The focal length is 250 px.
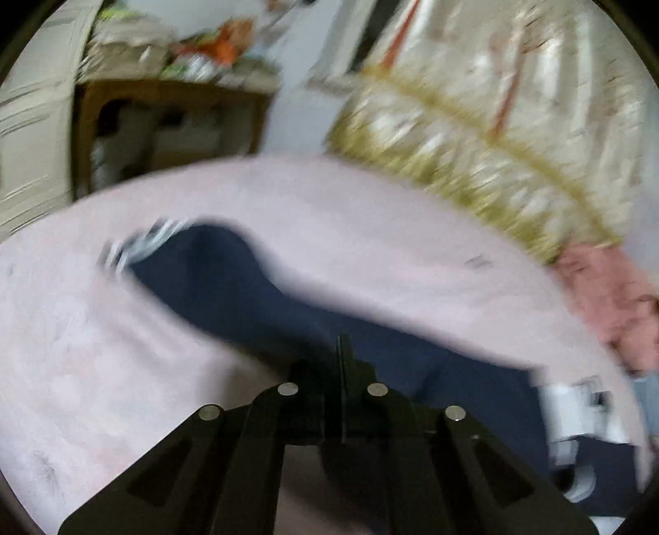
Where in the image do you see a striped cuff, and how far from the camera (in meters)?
[144, 243], 0.217 meters

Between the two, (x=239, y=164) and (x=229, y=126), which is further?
(x=229, y=126)

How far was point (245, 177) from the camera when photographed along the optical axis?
0.459m

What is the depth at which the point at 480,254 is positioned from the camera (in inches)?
22.38

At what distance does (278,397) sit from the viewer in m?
0.074

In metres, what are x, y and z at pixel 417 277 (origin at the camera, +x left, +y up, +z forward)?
(-0.129, -0.004, 0.353)

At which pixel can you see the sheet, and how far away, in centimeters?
[370,230], 42.8 centimeters

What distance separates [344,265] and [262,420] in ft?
0.842

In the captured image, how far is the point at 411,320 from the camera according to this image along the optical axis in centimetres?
26.9

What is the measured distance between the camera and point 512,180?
0.816 meters

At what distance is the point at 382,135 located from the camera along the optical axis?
883mm

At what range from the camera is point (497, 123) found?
29.59 inches

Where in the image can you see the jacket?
(263, 296)

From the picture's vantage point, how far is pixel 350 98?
0.838m

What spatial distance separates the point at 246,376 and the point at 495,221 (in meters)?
1.158

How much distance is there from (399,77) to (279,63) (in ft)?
2.206

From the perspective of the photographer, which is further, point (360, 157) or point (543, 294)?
point (360, 157)

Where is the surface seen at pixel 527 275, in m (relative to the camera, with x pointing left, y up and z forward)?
(-0.617, -0.005, 0.605)

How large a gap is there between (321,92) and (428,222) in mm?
901

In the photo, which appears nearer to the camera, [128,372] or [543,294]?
[128,372]
